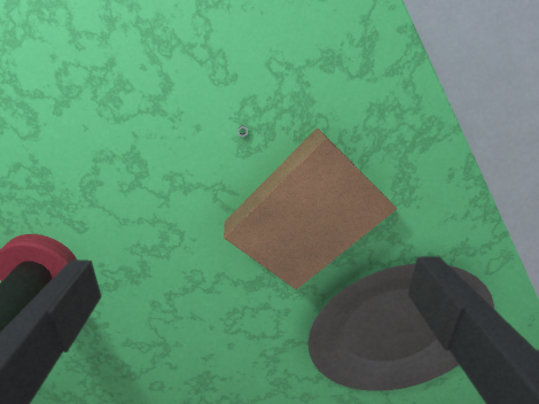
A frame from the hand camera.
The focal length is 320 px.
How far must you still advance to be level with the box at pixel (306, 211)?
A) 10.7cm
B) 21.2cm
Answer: B
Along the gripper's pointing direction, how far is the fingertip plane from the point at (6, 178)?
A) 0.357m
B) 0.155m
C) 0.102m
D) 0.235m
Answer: D
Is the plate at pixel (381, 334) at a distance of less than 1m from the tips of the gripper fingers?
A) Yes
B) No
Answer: A
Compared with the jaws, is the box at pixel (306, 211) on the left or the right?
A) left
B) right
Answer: B
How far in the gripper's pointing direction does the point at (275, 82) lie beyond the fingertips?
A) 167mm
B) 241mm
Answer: B
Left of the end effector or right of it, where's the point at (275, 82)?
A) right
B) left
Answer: A
